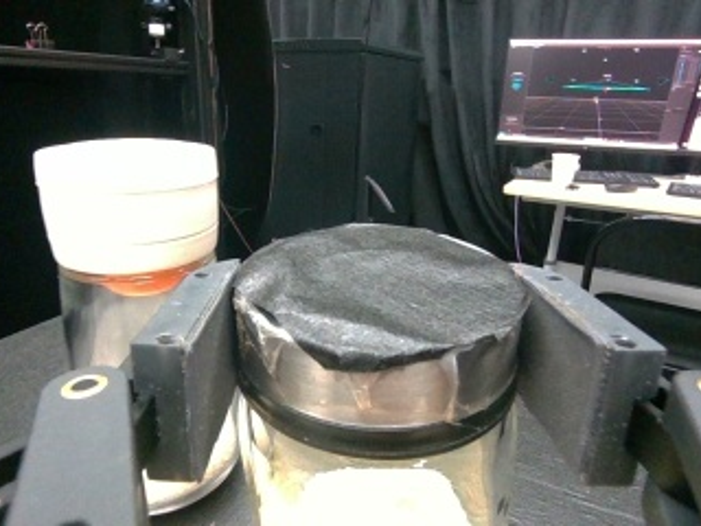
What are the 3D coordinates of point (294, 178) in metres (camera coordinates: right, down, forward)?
(-0.204, -0.304, 1.711)

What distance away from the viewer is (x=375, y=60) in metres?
1.55

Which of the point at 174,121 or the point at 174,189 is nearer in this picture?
the point at 174,189

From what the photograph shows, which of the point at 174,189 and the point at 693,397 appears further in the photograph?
the point at 174,189

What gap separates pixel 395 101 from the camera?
1.79m

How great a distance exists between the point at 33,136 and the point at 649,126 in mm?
1845

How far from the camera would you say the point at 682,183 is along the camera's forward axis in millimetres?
1570

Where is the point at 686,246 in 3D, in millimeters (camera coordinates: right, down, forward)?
(726, -36, 1057)

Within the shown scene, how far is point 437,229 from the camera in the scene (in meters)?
2.28

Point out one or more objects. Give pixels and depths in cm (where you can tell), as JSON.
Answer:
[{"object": "desk", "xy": [680, 202], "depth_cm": 134.9}, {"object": "jar", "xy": [382, 296]}]

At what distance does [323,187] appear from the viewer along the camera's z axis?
5.514 ft

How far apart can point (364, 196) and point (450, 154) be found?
2.186ft

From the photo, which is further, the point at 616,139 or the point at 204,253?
the point at 616,139

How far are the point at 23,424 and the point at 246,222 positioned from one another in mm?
1553

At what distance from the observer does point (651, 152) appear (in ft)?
5.42

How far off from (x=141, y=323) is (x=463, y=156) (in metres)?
2.12

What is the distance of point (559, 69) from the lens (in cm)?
165.2

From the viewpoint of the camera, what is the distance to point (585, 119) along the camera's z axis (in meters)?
1.67
